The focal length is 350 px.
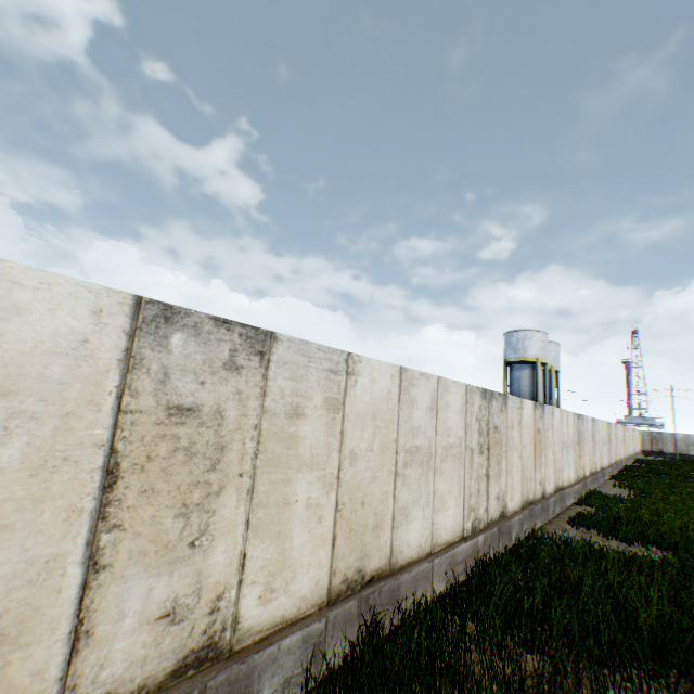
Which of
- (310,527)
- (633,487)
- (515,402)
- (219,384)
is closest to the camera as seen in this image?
(219,384)

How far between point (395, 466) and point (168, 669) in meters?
3.27

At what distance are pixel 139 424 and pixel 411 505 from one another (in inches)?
164

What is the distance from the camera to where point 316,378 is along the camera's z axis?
13.2 feet

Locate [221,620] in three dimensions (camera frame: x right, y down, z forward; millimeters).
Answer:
(-1097, 2398, 3039)

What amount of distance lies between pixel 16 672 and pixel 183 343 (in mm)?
2247

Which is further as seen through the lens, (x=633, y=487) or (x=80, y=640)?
(x=633, y=487)

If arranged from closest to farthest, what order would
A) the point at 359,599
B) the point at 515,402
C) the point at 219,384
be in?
1. the point at 219,384
2. the point at 359,599
3. the point at 515,402

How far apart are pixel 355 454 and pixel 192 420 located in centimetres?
220

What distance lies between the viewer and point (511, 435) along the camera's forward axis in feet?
29.4

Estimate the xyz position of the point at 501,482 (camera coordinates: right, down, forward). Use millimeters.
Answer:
(3674, 3210, 8250)

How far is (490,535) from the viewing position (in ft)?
24.6

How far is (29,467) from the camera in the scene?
2182mm

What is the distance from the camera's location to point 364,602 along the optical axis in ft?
14.4

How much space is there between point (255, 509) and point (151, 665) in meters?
1.26

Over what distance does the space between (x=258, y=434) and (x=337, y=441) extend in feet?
3.78

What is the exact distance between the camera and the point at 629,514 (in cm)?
1234

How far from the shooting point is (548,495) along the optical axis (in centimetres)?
1131

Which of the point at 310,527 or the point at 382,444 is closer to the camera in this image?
the point at 310,527

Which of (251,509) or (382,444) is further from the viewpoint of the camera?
(382,444)

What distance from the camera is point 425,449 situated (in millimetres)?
5754

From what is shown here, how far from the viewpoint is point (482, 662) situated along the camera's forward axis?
4277 millimetres

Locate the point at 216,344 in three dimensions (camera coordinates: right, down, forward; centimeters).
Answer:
(-118, -2, 314)
